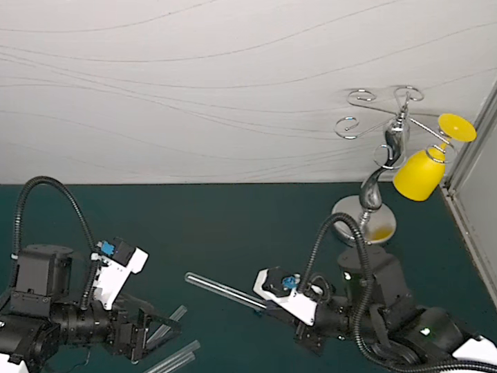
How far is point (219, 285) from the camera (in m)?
0.775
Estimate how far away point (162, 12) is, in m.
0.930
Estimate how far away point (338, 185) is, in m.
1.271
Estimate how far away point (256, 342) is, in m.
0.972
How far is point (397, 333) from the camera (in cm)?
57.6
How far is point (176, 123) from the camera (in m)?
1.128
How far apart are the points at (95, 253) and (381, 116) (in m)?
0.618
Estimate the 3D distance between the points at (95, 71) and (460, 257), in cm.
88.7
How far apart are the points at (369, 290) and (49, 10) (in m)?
0.749
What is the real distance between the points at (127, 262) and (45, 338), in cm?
15.8
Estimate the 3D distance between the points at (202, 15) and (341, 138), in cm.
34.2
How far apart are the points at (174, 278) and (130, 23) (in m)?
0.501
